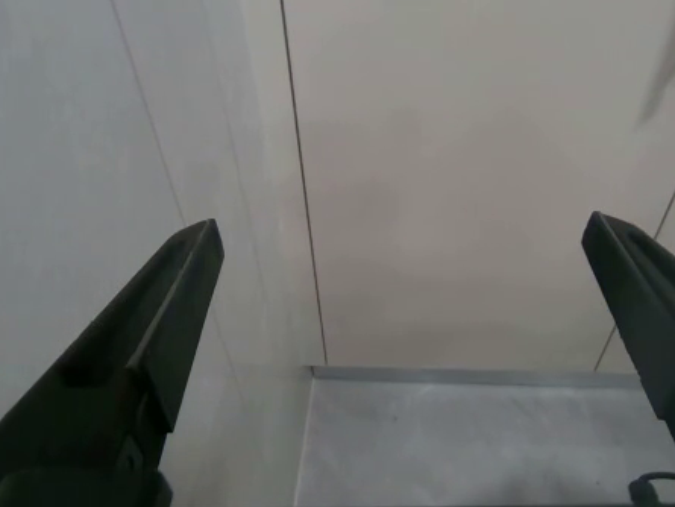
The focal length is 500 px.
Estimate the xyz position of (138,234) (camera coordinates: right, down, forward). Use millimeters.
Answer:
(-96, -9, 245)

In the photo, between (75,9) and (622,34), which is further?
(622,34)

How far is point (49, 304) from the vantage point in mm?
186

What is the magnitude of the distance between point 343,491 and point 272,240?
425mm

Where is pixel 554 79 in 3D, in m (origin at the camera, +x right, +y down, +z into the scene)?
(0.197, -0.158, 0.434)

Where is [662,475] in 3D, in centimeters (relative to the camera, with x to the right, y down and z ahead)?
(47.2, 32.4, 67.8)

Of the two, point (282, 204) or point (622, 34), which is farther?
point (282, 204)

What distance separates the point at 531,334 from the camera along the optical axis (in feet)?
2.173

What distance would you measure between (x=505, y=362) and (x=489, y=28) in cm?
47.3

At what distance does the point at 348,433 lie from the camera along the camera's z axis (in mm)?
780

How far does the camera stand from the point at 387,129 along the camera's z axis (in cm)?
47.3

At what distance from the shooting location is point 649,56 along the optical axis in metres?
0.417

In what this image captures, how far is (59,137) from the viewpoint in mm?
187

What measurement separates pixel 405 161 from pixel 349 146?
0.059 metres

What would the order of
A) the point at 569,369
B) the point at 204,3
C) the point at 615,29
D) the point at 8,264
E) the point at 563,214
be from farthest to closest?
the point at 569,369, the point at 563,214, the point at 615,29, the point at 204,3, the point at 8,264

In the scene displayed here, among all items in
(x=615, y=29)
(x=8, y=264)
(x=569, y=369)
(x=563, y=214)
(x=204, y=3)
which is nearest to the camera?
(x=8, y=264)

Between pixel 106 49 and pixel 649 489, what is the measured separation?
835mm

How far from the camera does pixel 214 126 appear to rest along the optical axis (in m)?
0.340

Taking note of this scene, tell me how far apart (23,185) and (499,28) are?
37.9 cm

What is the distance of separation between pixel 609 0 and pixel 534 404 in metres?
0.615

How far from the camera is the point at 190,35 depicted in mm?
294

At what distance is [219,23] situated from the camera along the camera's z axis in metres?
0.344
